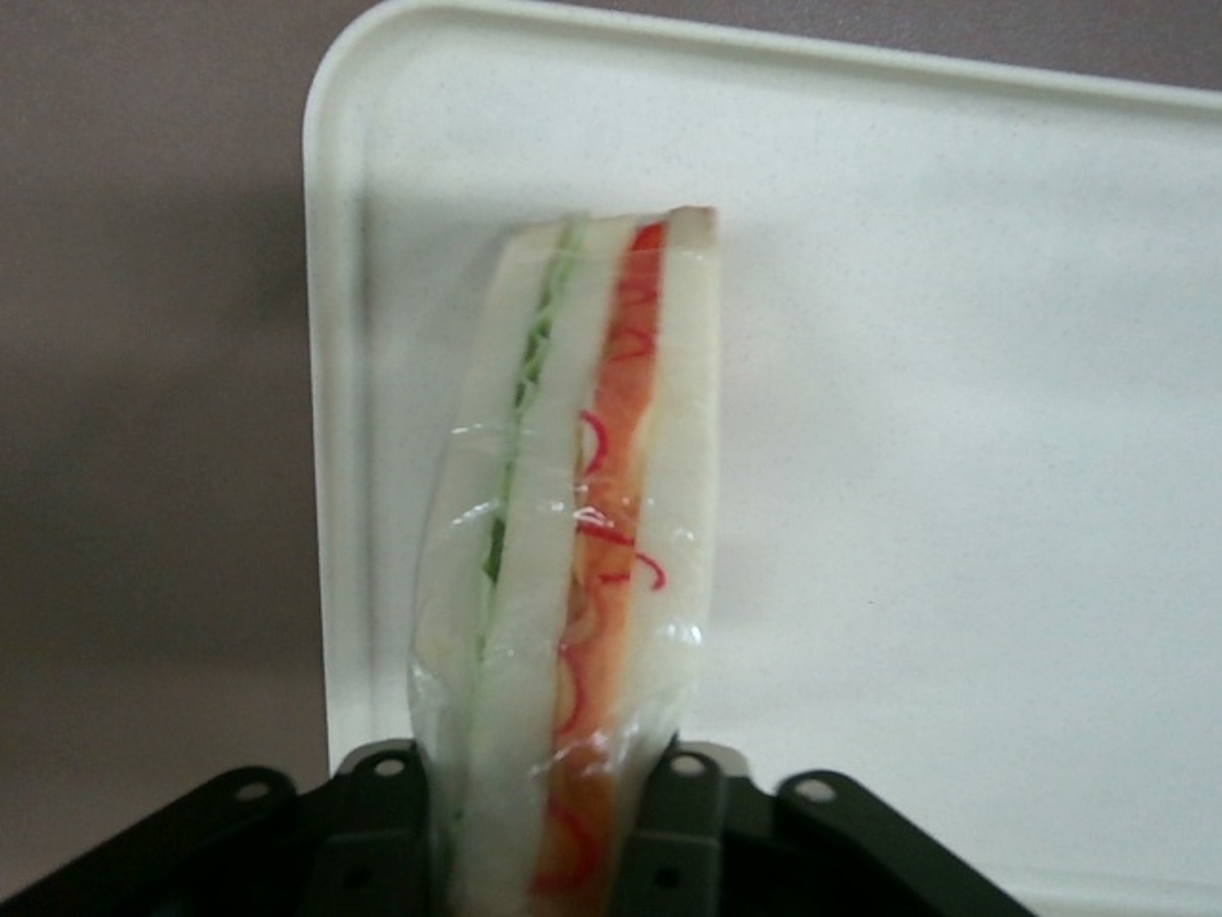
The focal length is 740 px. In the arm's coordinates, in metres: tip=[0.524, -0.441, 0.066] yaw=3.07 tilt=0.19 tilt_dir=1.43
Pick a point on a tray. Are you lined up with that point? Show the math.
Tray: at (953, 478)
Where the gripper would land: (576, 572)
Error right in the picture ≈ 0.107 m
Error up in the picture ≈ 0.031 m
Picture right, in the arm's axes = (cos(yaw), sin(yaw)) = (cos(3.07), sin(3.07)) = (-0.997, 0.072)
Picture up, in the arm's axes = (-sin(yaw), cos(yaw)) = (-0.072, -0.997)
Move = error right × picture right + error up × picture up = 0.107 × (-0.997, 0.072) + 0.031 × (-0.072, -0.997) = (-0.109, -0.023) m
Goal = tip + move = (0.524, -0.441) + (-0.109, -0.023) = (0.415, -0.464) m
Distance to move = √((-0.109)² + (-0.023)²) = 0.111 m
Lined up (within 0.02 m)? 0.111 ≥ 0.02, so no
